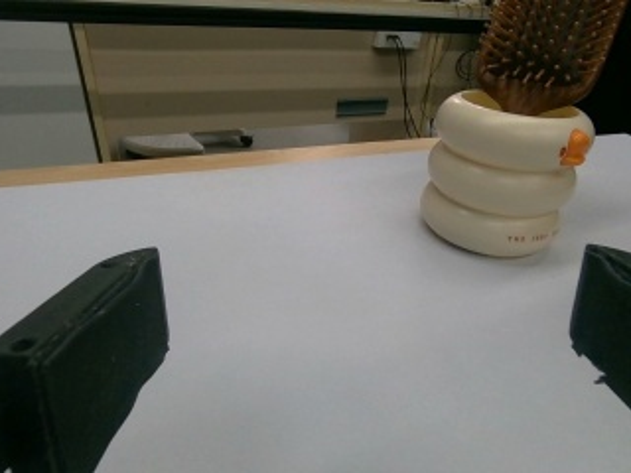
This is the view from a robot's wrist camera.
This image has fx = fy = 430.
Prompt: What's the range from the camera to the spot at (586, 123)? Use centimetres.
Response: 26 centimetres, roughly.

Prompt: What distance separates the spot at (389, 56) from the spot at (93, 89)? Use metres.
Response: My estimate is 0.97 metres.

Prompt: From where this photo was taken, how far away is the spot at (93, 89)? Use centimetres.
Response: That's 124 centimetres.

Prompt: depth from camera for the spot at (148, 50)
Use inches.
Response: It's roughly 49 inches from the lens.

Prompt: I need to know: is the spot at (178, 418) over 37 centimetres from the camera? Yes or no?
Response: No

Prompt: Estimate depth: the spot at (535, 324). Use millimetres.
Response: Looks like 242 millimetres.

